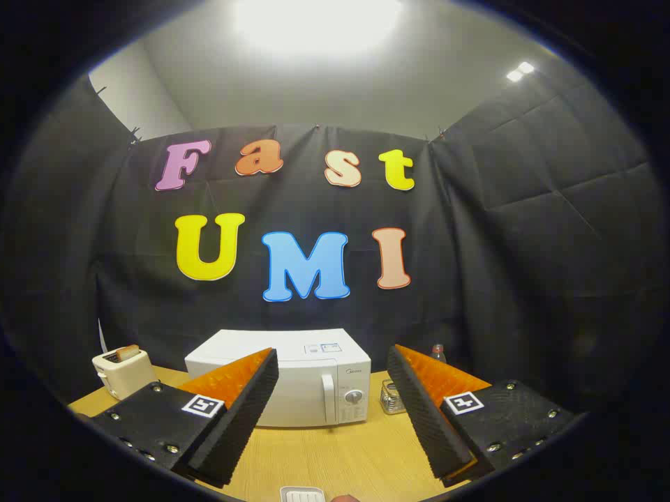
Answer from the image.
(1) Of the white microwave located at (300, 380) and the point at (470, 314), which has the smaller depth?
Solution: That would be the white microwave located at (300, 380).
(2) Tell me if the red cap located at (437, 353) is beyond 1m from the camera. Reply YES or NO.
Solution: NO
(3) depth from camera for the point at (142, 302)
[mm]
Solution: 656mm or so.
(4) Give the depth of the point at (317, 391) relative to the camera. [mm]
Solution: About 373mm from the camera.
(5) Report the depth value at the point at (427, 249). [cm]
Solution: Estimated at 94.7cm.
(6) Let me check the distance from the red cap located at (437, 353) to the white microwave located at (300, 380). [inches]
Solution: Just about 13.5in.
